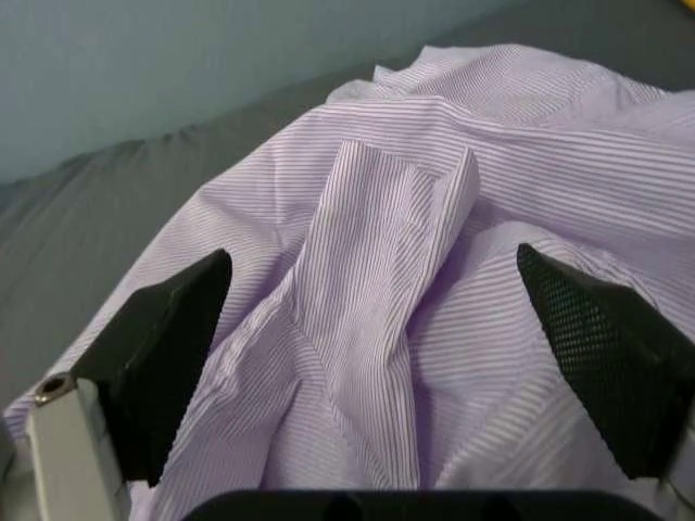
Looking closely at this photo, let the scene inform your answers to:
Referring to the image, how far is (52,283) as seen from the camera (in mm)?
465

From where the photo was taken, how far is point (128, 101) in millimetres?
596

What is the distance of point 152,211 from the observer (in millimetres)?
457

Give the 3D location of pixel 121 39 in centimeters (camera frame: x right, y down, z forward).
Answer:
(-33.4, -24.9, 52.2)

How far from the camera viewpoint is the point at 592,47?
307 millimetres

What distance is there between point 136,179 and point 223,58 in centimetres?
18.7

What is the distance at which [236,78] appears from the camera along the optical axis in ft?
1.741

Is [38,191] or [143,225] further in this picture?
[38,191]

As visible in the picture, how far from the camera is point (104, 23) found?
0.510m

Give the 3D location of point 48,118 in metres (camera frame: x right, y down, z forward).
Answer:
(-0.557, -0.201, 0.656)

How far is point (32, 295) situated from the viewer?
1.551ft

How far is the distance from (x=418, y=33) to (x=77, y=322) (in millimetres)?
482

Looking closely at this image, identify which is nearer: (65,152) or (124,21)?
(124,21)

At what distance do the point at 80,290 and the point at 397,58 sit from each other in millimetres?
456

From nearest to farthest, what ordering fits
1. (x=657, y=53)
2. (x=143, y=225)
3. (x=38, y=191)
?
(x=657, y=53) < (x=143, y=225) < (x=38, y=191)

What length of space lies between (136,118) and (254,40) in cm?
27.7

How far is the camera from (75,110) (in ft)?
2.070

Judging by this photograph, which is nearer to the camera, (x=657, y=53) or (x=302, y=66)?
(x=657, y=53)

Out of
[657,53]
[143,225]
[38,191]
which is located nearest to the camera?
[657,53]

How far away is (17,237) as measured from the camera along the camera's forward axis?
583 millimetres

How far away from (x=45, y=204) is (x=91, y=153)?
0.107 m

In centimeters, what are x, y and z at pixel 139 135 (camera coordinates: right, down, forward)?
(-37.2, -17.2, 63.6)

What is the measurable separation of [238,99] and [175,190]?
0.164 meters
